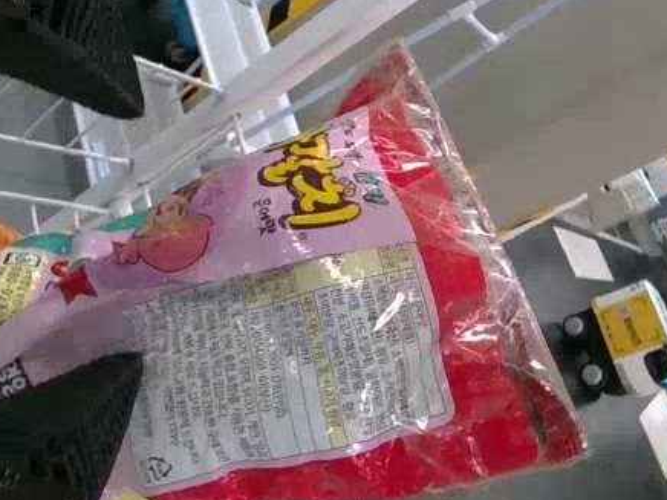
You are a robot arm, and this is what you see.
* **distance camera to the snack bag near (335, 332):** 18.3 centimeters
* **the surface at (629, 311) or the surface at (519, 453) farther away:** the surface at (629, 311)
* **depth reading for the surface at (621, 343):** 402.9 centimeters
